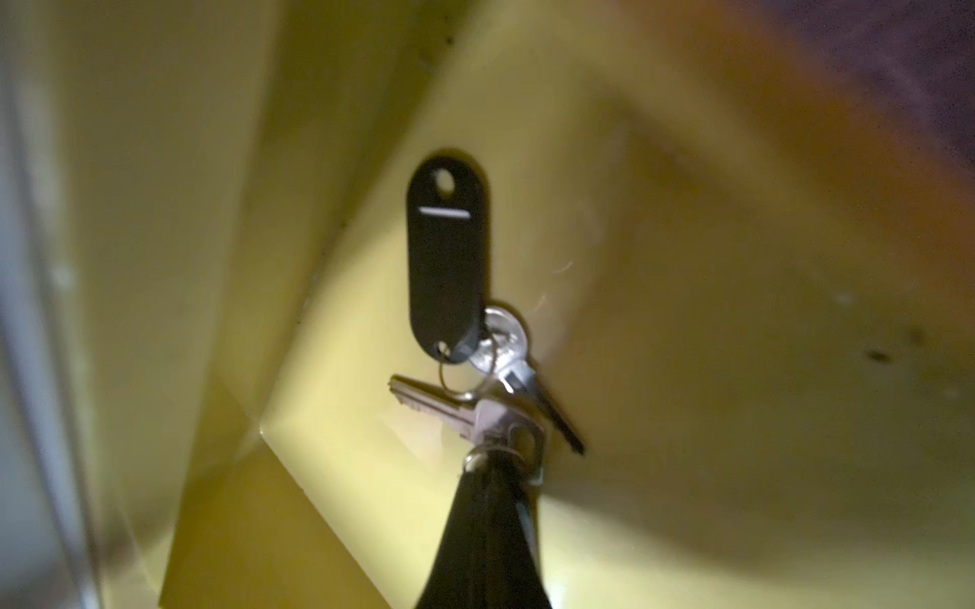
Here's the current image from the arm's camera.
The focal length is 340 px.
The z-distance from the camera to the black tag is 79 mm.
